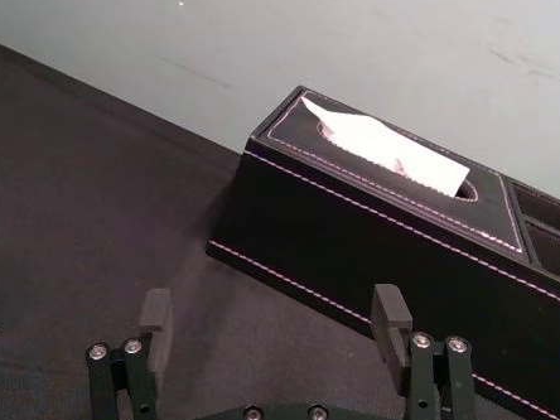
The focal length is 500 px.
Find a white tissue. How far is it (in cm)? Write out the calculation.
Position in the image: (360, 135)
Opposite edges: (309, 110), (462, 182)
Apparent span = √((462 − 309)² + (182 − 110)²) = 169 px
Physical span ≈ 10.9 cm
Depth = focal length × physical span ÷ apparent span = 500 × 10.9 ÷ 169 = 32.2 cm
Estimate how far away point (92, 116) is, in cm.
44.6
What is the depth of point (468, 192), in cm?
32.7
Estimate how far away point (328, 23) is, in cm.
65.3
